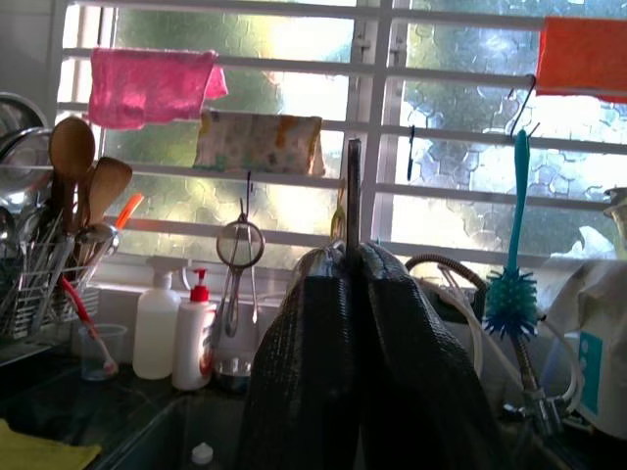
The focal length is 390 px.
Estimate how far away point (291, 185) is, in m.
0.68
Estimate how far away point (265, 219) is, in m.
0.70
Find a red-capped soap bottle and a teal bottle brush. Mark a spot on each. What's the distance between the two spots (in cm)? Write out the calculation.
Red-capped soap bottle: at (197, 313), depth ≈ 60.1 cm
Teal bottle brush: at (510, 299), depth ≈ 46.6 cm
Gap in the image plane ≈ 41.7 cm
Depth gap = 60.1 - 46.6 = 13.5 cm
Straight-line distance = √(gap in the image plane² + depth gap²) = √(41.7² + 13.5²) = 43.8 cm
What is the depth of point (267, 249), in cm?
72.5
